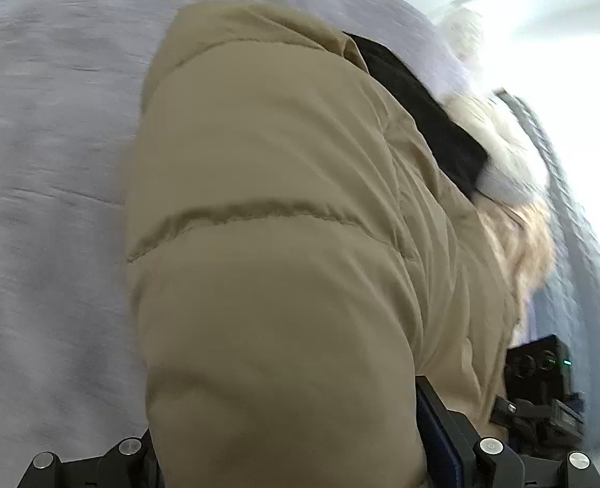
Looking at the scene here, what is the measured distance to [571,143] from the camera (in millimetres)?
1109

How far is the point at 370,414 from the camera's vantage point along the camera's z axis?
66 mm

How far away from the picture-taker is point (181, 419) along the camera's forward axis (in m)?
0.060

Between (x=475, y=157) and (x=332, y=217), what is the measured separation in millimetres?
725

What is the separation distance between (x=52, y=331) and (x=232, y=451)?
141 millimetres

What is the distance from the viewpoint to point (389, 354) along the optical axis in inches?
2.97

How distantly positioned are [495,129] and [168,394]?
0.991m

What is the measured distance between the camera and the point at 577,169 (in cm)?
105.3

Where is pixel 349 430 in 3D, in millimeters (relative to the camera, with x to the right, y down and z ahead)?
(11, 41, 63)

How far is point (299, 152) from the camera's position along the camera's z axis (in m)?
0.087

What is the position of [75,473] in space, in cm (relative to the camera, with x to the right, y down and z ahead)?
(-6.4, 5.9, 5.7)

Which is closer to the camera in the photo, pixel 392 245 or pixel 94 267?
pixel 392 245

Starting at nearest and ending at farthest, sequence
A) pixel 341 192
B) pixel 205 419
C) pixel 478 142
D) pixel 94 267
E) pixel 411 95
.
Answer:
pixel 205 419 < pixel 341 192 < pixel 94 267 < pixel 411 95 < pixel 478 142

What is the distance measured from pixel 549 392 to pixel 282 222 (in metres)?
0.244

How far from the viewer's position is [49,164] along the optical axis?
16.3cm

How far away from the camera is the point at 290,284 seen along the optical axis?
0.070 metres

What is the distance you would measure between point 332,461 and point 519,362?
8.86 inches

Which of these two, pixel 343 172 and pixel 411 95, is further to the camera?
pixel 411 95

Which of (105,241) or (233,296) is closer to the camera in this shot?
(233,296)

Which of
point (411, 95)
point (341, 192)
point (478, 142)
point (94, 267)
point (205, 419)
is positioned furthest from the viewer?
point (478, 142)

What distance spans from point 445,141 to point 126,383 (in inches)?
26.22

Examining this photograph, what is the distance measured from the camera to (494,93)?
1745 millimetres

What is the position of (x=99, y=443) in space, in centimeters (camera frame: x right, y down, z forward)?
(-10.8, 9.8, 12.2)
